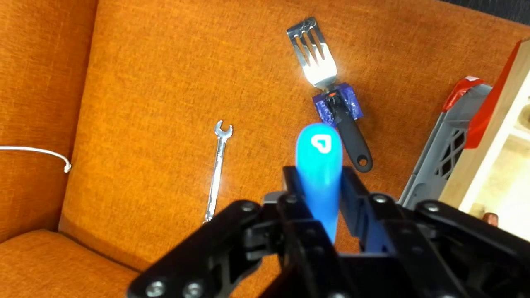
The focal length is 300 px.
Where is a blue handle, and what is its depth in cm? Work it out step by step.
Position in the image: (319, 145)
Edges: (301, 181), (339, 183)
Apparent size = √((339 − 301)² + (183 − 181)²) = 38 px
Real size ≈ 1.9 cm
Distance = focal length × real size ÷ apparent size = 300 × 1.9 ÷ 38 = 15.0 cm
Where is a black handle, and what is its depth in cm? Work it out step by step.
Position in the image: (354, 142)
Edges: (329, 93), (368, 171)
Apparent size = √((368 − 329)² + (171 − 93)²) = 87 px
Real size ≈ 11.4 cm
Distance = focal length × real size ÷ apparent size = 300 × 11.4 ÷ 87 = 39.3 cm
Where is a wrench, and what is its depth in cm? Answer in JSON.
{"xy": [223, 135], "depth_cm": 46.5}
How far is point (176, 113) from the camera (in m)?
0.473
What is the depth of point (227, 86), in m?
0.456
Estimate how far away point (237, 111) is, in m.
0.458
